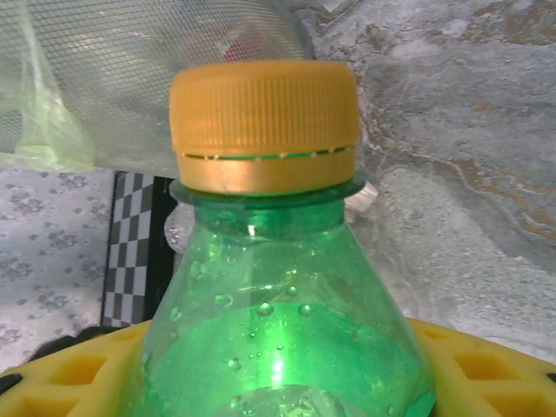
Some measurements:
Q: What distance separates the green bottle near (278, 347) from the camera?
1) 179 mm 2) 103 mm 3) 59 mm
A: 3)
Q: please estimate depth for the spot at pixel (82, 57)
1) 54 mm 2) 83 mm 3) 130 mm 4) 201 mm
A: 4)
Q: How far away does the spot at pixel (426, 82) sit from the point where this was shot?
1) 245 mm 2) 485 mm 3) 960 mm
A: 1)
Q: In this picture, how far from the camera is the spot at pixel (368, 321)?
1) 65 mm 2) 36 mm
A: 1)
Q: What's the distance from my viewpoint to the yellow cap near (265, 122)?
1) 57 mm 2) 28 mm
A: 1)
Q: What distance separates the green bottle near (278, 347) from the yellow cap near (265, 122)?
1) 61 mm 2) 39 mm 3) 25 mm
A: 2)
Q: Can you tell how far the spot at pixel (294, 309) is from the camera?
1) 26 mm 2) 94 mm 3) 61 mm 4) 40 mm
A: 3)
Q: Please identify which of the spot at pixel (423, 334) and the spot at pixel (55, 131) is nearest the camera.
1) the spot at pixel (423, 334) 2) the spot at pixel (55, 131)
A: 1)
